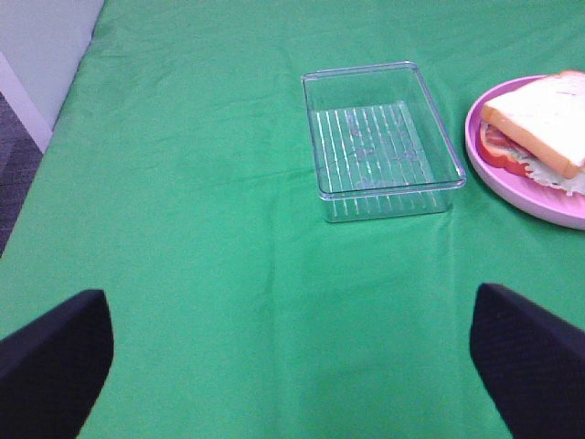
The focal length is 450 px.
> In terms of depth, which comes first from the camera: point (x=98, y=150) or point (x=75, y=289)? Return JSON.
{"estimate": "point (x=75, y=289)"}
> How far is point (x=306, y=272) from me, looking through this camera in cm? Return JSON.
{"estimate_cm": 40.9}
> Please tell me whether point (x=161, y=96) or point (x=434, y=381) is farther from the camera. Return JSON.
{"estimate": "point (x=161, y=96)"}
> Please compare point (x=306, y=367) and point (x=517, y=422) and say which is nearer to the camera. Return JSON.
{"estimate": "point (x=517, y=422)"}
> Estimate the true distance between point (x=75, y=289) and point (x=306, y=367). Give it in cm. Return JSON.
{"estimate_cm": 22.2}
